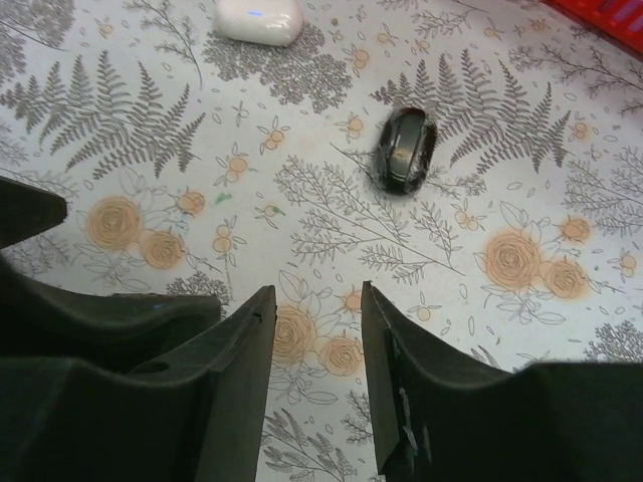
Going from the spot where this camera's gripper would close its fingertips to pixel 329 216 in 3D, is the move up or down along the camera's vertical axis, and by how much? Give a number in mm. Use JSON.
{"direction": "up", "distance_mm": 40}

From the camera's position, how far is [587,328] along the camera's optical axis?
0.920 feet

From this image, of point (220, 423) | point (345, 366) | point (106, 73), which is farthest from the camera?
point (106, 73)

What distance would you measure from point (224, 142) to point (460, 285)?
0.20 m

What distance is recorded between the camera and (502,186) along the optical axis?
29.7cm

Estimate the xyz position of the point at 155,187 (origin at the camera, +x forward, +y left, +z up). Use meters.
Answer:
(0.289, 0.122, 0.043)

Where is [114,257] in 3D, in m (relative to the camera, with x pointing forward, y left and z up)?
(0.279, 0.148, -0.009)

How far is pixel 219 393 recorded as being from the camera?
6.9cm

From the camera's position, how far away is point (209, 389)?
0.211 ft

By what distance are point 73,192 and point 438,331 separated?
11.10 inches

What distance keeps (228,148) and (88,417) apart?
0.28 metres

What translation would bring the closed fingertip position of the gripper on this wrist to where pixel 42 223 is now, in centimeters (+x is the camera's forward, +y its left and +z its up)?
(2.4, 12.3, 2.9)

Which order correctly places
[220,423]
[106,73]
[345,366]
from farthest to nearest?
[106,73] > [345,366] > [220,423]

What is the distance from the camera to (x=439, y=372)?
7.2 centimetres

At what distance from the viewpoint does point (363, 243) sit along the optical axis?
286 mm

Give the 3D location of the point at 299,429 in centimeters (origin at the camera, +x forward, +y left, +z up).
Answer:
(26.3, 1.5, -12.3)

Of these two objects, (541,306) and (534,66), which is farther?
(534,66)

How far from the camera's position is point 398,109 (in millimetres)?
284

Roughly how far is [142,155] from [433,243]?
22.5 centimetres

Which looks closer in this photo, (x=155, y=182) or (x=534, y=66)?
(x=155, y=182)

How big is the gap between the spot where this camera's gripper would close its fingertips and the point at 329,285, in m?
0.13

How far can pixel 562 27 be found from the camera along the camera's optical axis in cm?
32.3

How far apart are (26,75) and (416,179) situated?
12.07 inches

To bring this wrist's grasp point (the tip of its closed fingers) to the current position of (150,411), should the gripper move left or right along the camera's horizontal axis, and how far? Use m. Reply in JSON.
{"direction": "left", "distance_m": 0.020}

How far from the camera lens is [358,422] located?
265mm

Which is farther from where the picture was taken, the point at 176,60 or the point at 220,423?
the point at 176,60

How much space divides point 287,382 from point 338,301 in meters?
0.06
